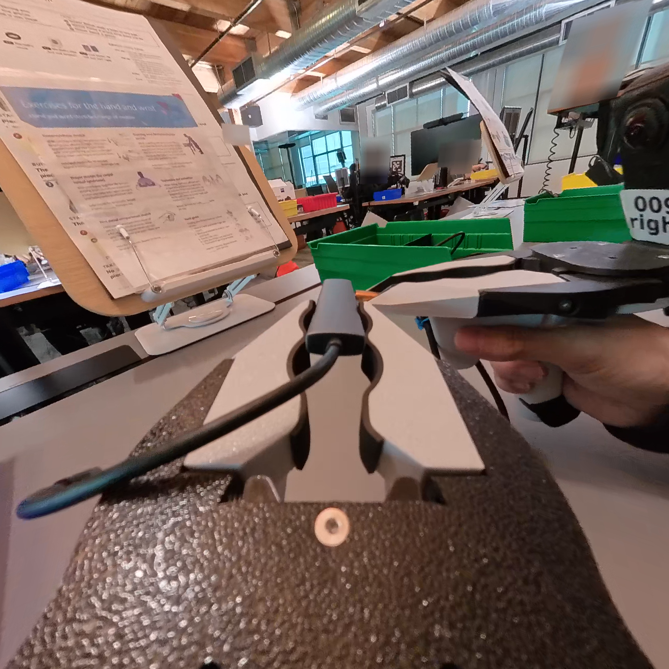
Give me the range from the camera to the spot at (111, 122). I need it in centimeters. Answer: 37.9 cm
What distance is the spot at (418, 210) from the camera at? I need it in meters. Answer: 3.458 m
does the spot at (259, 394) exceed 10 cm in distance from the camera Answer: no
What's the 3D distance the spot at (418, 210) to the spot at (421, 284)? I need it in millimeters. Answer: 3753 mm
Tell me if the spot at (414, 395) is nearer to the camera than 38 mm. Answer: no
